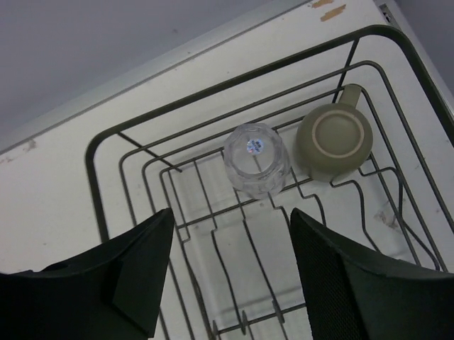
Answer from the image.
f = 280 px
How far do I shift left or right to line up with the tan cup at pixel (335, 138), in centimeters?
8.3 cm to the right
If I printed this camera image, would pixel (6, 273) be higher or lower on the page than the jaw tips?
lower
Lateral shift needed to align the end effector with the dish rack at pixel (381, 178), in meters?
0.155 m to the right
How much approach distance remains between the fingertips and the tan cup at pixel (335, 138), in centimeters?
8.2 cm
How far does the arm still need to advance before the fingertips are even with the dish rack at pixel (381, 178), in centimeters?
9.8 cm
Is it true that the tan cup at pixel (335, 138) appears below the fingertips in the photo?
no
